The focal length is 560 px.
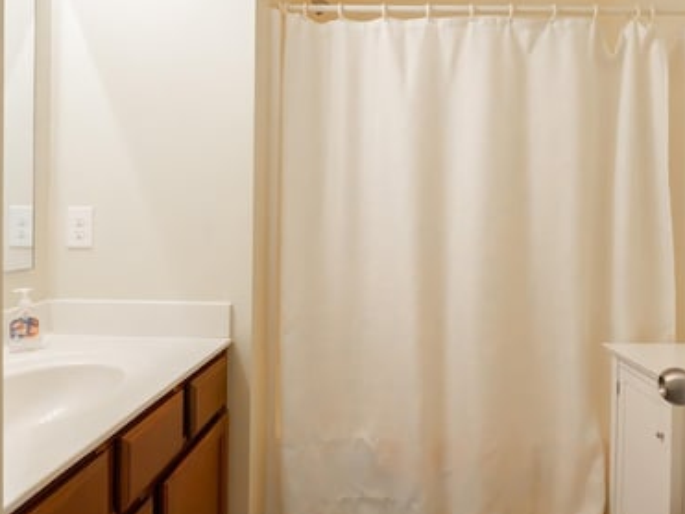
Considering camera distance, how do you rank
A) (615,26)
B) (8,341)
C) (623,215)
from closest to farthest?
(8,341)
(623,215)
(615,26)

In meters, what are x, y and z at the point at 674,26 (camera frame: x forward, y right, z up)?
(1.98, 1.26, 0.87)

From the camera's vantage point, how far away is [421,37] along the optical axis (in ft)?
6.38

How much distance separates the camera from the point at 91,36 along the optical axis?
181cm

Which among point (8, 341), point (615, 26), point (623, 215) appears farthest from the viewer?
point (615, 26)

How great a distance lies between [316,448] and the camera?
2034 millimetres

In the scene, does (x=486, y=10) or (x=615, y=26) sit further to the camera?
(x=615, y=26)

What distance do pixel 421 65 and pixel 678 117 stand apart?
3.22 feet

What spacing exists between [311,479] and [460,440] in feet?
1.79

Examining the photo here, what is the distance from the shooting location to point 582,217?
1.92m

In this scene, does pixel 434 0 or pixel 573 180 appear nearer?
pixel 573 180

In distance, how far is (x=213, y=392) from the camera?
1.70m

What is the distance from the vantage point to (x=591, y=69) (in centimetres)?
191

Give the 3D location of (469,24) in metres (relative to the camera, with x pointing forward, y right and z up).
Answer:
(1.93, 0.46, 0.83)

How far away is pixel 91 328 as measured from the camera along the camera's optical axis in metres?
1.87

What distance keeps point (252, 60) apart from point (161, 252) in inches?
26.4

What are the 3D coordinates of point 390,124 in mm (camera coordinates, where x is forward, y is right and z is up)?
(1963, 175, 471)

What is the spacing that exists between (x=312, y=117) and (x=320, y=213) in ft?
1.13

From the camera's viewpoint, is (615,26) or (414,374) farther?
(615,26)

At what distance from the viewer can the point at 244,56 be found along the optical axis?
5.81 ft

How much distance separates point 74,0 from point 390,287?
1377 millimetres

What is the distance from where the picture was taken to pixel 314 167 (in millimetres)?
2008

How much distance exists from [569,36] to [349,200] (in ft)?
3.22
